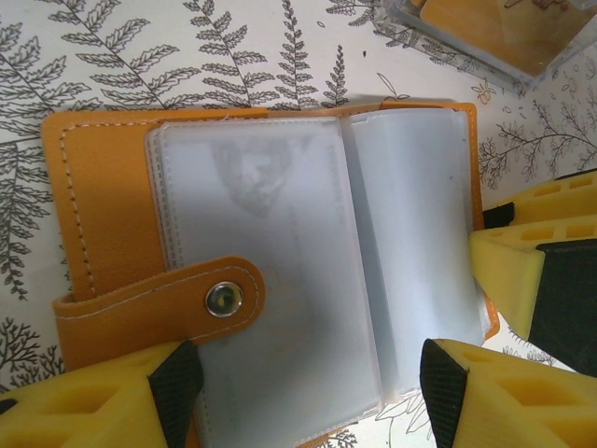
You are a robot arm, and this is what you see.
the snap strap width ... 1.6 centimetres
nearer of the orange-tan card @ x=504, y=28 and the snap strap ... the snap strap
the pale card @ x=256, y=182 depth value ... 10.2 centimetres
